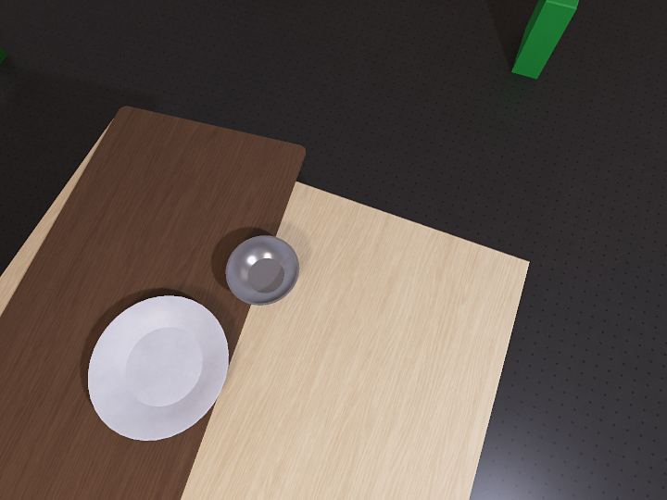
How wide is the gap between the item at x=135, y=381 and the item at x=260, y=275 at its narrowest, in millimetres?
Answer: 39
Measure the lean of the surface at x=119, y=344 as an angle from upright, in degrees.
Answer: 63
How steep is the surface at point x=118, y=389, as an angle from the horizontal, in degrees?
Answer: 25
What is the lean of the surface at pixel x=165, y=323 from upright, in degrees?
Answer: 68
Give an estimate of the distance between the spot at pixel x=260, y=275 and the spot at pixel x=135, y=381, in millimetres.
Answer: 213
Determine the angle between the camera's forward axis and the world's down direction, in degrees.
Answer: 21
